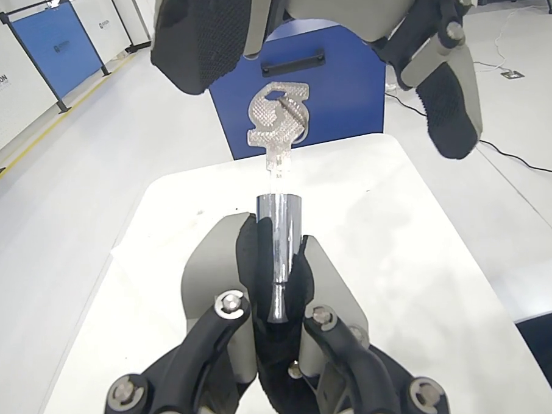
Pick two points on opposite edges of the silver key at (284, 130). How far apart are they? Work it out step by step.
Actual size ≈ 2.5 cm
Endpoints: (253, 129), (307, 131)
Apparent size = √((307 - 253)² + (131 - 129)²) = 54 px
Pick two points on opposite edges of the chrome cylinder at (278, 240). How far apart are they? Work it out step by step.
Actual size ≈ 4.9 cm
Endpoints: (278, 193), (280, 322)
Apparent size = √((280 - 278)² + (322 - 193)²) = 129 px
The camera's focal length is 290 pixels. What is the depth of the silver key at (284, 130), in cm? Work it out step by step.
Distance from the camera = focal length · actual size / apparent size = 290 · 2.5 / 54 = 13.4 cm
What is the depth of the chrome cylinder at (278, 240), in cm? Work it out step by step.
Distance from the camera = focal length · actual size / apparent size = 290 · 4.9 / 129 = 11.0 cm
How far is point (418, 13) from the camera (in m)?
0.124
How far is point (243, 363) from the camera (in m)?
0.095
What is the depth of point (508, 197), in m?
1.277
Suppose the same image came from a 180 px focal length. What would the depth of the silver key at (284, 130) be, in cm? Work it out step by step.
Distance from the camera = focal length · actual size / apparent size = 180 · 2.5 / 54 = 8.3 cm
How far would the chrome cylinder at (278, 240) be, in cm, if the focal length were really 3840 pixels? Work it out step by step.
Distance from the camera = focal length · actual size / apparent size = 3840 · 4.9 / 129 = 145.9 cm
